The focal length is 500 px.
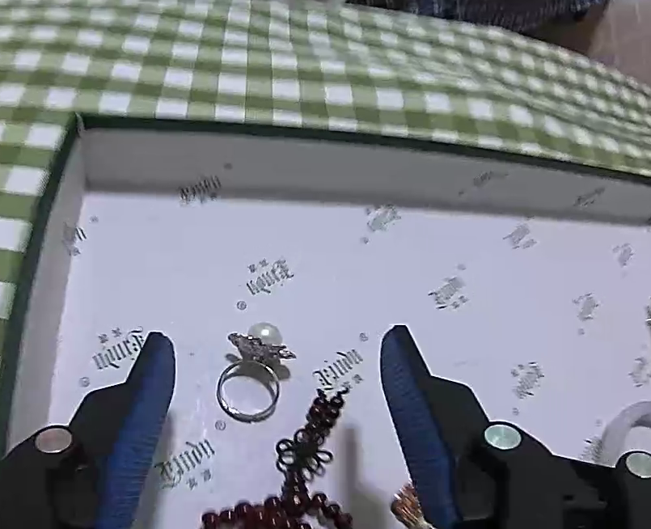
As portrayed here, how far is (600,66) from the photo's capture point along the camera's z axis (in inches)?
17.52

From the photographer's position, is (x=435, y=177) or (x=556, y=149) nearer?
(x=435, y=177)

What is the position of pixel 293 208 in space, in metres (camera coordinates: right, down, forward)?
(-0.013, -0.023, 0.201)

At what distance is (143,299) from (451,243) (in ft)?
0.426

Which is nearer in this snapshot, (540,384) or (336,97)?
(540,384)

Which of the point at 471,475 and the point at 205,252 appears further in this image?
the point at 205,252

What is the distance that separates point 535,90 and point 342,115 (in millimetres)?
227

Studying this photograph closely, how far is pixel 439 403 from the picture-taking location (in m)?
0.093

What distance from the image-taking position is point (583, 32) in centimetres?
141.5

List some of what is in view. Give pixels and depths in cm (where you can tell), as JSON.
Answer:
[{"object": "white-lined tray", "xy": [434, 162], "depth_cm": 20.5}, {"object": "pearl ring", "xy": [252, 382]}]

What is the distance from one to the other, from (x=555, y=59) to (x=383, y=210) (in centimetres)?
33.7

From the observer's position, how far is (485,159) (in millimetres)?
209

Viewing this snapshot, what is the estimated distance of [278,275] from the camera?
0.181 metres

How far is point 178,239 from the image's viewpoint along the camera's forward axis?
0.585 feet

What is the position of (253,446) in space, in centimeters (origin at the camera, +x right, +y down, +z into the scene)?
(-2.1, 5.5, 14.3)

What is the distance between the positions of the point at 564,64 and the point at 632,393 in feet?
1.156

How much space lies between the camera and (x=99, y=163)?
0.569 ft

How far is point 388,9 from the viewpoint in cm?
50.6
